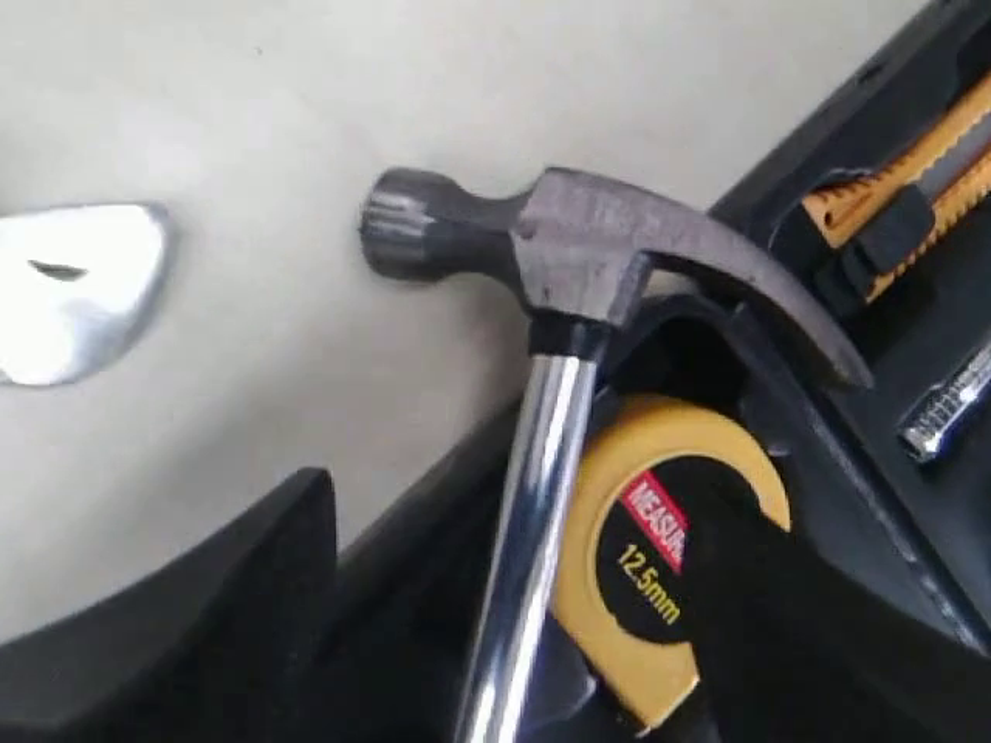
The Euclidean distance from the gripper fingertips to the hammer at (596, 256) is 0.051 m.
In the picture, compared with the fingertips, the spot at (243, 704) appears lower.
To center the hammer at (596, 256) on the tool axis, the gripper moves 0.016 m right and 0.042 m up.
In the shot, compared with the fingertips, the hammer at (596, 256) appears higher.
